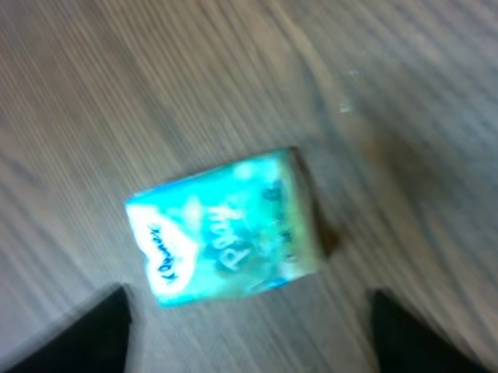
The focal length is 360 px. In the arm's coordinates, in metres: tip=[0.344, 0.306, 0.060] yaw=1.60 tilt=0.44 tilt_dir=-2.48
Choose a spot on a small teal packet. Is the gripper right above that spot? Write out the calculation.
Small teal packet: at (222, 225)
Going straight down, the gripper lands at: (289, 258)
Offset right in the image ≈ -0.026 m
Offset up in the image ≈ 0.012 m
Image right, in the arm's axes = (cos(yaw), sin(yaw)) = (cos(1.60), sin(1.60)) = (-0.029, 1.000)
Image up, in the arm's axes = (-sin(yaw), cos(yaw)) = (-1.000, -0.029)
Move = offset right × image right + offset up × image up = -0.026 × (-0.029, 1.000) + 0.012 × (-1.000, -0.029) = (-0.011, -0.026) m
Goal = tip + move = (0.344, 0.306) + (-0.011, -0.026) = (0.333, 0.280) m
Distance to move = √((-0.011)² + (-0.026)²) = 0.028 m
Lined up (within 0.02 m)? 0.028 ≥ 0.02, so no
